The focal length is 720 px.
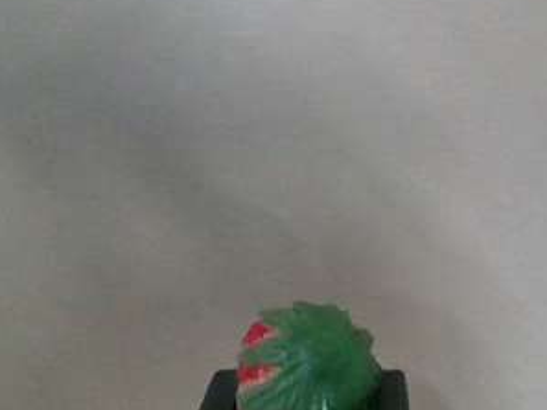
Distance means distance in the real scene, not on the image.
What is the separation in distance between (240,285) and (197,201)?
0.028 m

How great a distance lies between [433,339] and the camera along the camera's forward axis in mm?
200

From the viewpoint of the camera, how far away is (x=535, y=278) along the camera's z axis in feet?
0.637

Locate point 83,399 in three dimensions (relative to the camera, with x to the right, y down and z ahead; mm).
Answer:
(-55, 57, 224)

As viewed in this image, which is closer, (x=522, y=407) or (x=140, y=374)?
(x=522, y=407)

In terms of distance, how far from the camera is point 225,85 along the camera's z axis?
217 mm

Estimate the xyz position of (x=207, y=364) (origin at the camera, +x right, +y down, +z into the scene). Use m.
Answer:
(-0.019, 0.046, 0.215)

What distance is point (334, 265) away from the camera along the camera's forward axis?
207 millimetres

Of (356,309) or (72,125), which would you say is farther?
(72,125)

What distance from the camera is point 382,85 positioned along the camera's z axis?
0.205 m

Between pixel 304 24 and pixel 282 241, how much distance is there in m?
0.065

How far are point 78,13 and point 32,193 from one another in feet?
0.192

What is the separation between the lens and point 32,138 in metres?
0.231

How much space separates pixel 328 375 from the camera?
0.142 meters

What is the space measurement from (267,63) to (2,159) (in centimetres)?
8.9

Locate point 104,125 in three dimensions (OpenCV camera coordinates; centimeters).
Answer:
(-5.2, -2.5, 22.6)

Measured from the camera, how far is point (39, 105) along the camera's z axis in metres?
0.231

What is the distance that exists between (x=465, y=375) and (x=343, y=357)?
0.068 metres

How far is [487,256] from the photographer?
7.77 inches
